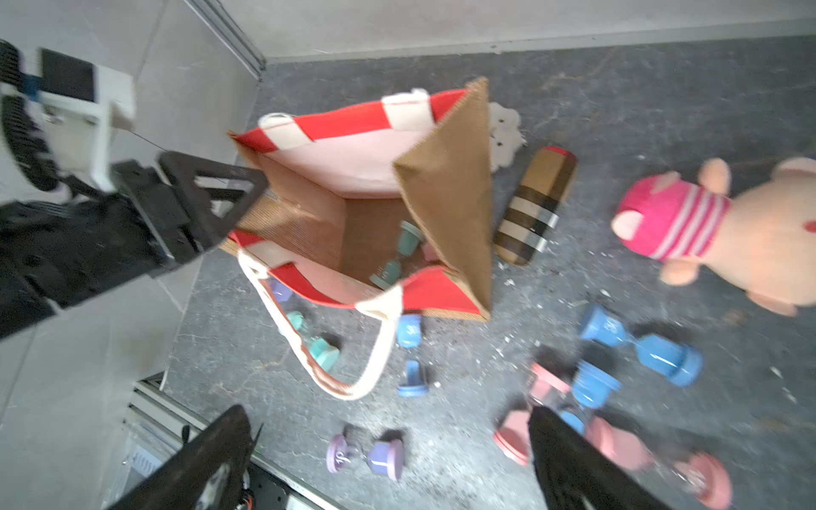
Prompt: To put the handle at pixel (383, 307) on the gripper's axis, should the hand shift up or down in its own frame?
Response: down

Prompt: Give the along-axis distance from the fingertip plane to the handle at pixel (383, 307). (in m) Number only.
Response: 0.10

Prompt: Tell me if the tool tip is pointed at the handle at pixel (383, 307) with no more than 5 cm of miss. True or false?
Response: true

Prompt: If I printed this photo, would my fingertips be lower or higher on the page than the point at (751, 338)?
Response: lower

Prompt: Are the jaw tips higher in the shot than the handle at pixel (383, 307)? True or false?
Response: false

